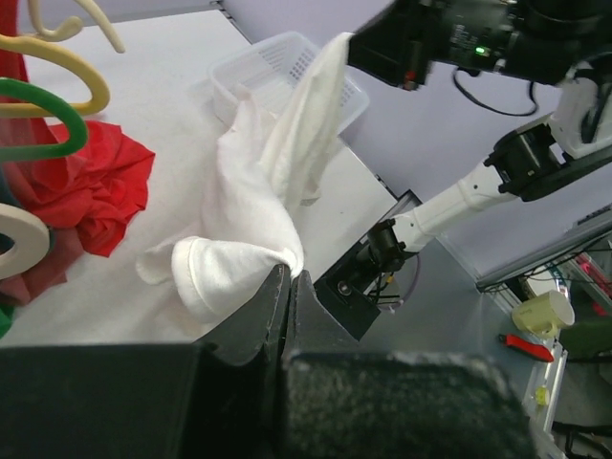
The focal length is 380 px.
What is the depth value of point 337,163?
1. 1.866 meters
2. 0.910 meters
2

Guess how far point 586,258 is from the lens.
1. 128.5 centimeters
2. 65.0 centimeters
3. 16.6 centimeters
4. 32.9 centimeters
1

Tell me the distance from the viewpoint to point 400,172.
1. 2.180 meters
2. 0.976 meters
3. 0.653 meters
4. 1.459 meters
2

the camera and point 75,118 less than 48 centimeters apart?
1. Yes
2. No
1

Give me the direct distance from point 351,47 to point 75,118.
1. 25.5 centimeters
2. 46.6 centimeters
1

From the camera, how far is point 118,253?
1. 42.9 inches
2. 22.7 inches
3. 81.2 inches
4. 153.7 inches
2

